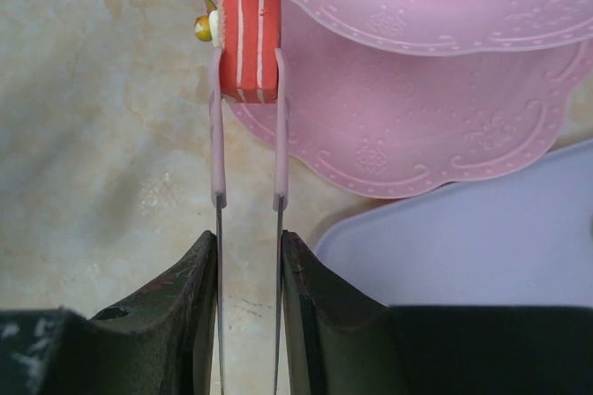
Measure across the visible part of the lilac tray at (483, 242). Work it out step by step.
True size: about 16.6 cm
Edge pixels: (324, 235), (592, 235)
Apparent size = 592 - 324 = 268 px
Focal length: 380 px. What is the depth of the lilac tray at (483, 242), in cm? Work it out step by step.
Depth = focal length * true size / apparent size = 380 * 16.6 / 268 = 23.5 cm
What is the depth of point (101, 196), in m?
0.273
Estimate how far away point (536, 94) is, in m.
0.243
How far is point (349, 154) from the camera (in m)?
0.251
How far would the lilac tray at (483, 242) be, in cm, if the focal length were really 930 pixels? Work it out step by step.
Depth = focal length * true size / apparent size = 930 * 16.6 / 268 = 57.6 cm
